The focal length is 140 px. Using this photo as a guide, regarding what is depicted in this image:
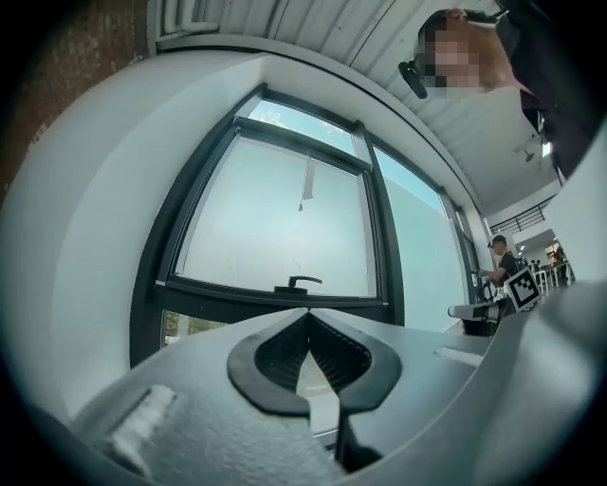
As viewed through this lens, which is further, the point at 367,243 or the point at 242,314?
the point at 367,243

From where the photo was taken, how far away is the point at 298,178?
0.673 metres

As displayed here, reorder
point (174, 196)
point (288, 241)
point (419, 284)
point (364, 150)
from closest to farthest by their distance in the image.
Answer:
point (174, 196)
point (288, 241)
point (419, 284)
point (364, 150)

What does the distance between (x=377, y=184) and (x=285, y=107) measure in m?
0.988

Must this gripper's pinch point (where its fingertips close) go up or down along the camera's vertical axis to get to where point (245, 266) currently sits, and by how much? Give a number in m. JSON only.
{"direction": "down", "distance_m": 0.043}

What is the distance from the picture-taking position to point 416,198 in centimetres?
112.8

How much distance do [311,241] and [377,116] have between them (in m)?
1.354

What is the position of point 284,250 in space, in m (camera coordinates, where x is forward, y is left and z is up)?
(0.531, 0.075, -0.045)

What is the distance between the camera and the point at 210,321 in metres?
0.330

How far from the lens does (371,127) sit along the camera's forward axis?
109.9cm

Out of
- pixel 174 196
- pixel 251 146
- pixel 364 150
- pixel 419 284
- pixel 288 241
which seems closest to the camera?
pixel 174 196

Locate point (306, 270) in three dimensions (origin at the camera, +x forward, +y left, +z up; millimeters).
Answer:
(537, -11, -122)

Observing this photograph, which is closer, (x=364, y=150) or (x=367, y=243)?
(x=367, y=243)

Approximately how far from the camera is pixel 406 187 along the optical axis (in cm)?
115.3

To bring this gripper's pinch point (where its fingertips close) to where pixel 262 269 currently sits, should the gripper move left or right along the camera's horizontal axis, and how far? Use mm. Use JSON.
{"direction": "left", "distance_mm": 153}

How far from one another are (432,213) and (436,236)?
29.3 cm

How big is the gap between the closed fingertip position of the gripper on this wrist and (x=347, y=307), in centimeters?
44.2

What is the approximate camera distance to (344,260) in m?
0.616

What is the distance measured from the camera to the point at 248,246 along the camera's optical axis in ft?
1.604

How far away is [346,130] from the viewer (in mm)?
1113

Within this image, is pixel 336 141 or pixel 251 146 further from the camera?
pixel 336 141

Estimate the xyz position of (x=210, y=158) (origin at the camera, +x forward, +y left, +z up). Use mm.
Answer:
(455, 365, 311)

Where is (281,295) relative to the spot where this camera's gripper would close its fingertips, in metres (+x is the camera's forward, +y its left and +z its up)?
(0.317, 0.079, -0.128)

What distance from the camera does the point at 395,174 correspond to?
1.158m

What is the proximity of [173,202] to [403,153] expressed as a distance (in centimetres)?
196.9

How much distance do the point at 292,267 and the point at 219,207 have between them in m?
0.361

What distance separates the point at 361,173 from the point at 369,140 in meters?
0.416
